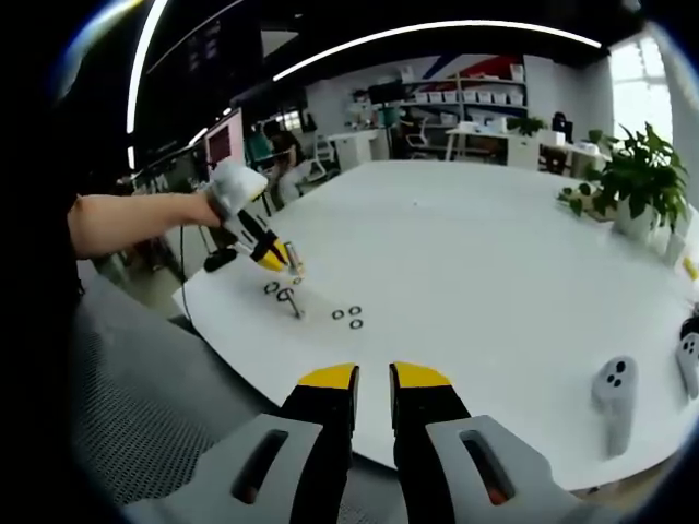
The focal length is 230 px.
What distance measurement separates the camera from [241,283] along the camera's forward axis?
465 mm

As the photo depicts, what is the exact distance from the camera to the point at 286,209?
2.663 ft

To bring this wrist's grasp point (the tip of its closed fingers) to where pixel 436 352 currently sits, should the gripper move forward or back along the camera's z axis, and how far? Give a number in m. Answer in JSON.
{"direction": "forward", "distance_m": 0.139}

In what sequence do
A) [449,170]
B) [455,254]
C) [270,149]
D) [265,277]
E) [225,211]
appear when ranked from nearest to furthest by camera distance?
[225,211] < [455,254] < [265,277] < [449,170] < [270,149]

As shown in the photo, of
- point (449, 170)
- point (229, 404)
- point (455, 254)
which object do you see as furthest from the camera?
point (449, 170)

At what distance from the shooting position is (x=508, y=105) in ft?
10.738

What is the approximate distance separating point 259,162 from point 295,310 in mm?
1941

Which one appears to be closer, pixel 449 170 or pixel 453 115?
pixel 449 170

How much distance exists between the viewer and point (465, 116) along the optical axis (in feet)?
13.009

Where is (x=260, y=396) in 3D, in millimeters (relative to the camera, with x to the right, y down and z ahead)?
(-143, 184, 246)

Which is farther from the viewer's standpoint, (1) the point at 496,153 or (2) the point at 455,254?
(1) the point at 496,153

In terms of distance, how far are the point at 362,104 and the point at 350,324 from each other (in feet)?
17.920

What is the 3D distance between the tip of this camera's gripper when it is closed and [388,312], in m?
0.211

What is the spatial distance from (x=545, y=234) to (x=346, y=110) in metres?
5.996

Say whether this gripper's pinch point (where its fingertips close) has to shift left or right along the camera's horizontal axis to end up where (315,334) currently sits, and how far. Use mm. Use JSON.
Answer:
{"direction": "left", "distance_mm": 87}

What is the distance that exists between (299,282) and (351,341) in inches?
7.25

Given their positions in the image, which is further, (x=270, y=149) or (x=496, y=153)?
(x=496, y=153)

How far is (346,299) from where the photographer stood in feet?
1.230

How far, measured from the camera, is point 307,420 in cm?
6.0

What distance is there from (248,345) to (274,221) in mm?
518

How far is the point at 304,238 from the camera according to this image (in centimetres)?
58.7

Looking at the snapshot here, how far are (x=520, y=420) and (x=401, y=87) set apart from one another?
14.091 feet

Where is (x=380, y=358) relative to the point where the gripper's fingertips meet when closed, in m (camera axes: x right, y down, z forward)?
(0.007, 0.070, 0.146)

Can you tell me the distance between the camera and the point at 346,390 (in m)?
0.080

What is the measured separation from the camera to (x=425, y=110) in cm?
433.6

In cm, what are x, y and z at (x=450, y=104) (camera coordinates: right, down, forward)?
(185.0, -344.1, 396.4)

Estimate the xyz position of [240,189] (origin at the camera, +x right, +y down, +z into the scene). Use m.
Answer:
(-0.170, -0.097, 0.268)
